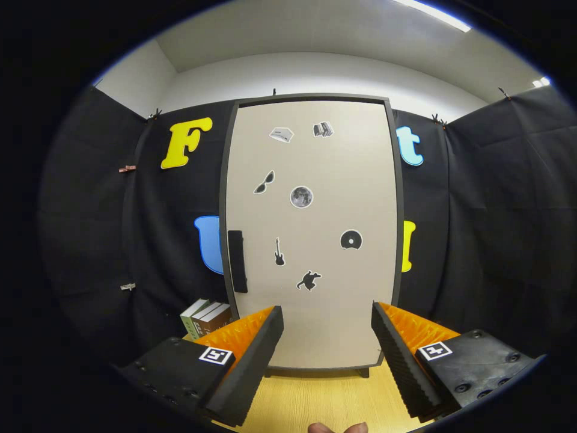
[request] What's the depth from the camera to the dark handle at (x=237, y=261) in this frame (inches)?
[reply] 12.2
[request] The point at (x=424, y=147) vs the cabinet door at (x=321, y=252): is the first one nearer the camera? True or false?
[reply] false
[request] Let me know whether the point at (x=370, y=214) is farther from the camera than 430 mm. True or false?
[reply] false
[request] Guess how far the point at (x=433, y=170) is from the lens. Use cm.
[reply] 94.0
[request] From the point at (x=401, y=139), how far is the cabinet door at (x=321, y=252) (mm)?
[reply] 1056
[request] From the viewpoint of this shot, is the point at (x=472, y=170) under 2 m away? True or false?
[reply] true
